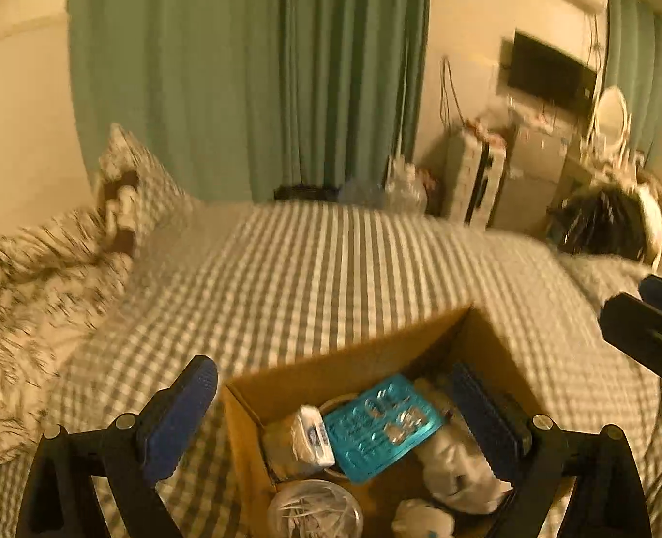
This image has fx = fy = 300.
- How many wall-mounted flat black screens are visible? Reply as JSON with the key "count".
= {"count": 1}
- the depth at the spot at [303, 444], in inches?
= 7.7
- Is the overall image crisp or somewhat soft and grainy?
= The image is somewhat soft and grainy.
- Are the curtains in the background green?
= Yes, they are green.
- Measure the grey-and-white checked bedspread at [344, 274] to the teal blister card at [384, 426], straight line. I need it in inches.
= 8.9
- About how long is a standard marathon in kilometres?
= About 42.2 kilometres
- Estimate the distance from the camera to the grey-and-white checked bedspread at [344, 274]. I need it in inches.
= 16.3
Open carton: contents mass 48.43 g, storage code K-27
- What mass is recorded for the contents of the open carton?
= The recorded contents mass is 48.43 g.
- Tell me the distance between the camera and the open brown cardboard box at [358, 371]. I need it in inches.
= 9.4
